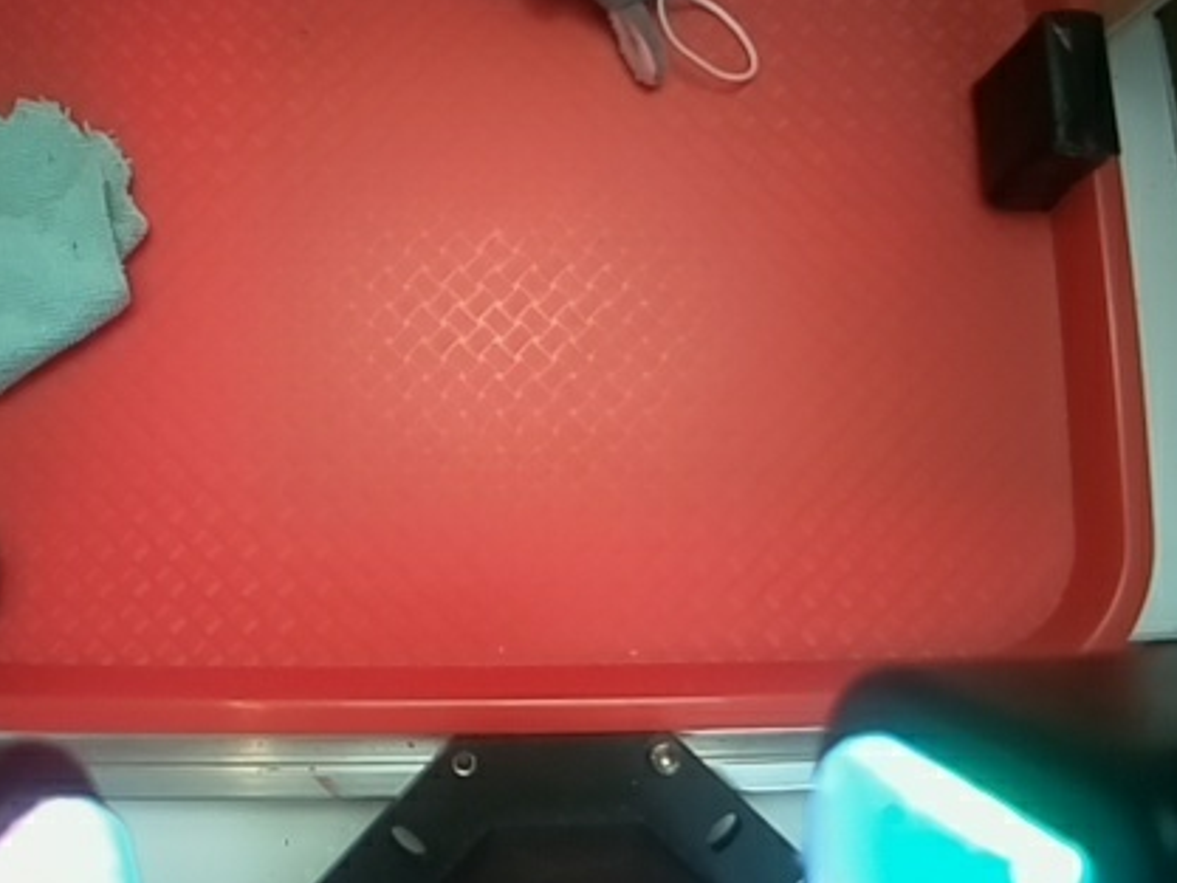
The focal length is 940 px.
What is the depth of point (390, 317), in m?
0.298
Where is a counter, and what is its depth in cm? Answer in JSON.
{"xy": [263, 873], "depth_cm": 28.4}
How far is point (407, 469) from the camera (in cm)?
29.4
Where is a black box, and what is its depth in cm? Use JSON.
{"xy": [1048, 108], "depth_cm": 26.5}
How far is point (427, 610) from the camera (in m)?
0.290
